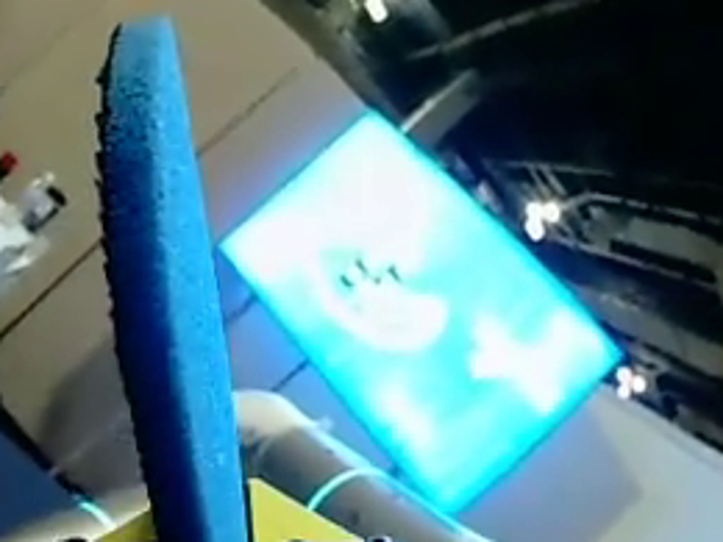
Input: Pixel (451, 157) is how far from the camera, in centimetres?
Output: 638.7 cm from the camera.
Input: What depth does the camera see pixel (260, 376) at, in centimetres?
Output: 204.3 cm, roughly.
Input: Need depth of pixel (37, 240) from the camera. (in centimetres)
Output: That's 172.0 cm.
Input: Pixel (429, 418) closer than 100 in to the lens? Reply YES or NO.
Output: YES
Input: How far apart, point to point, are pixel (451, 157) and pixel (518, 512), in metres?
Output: That's roughly 4.658 m.
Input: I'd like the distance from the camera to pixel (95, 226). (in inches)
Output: It's roughly 76.3 in from the lens.
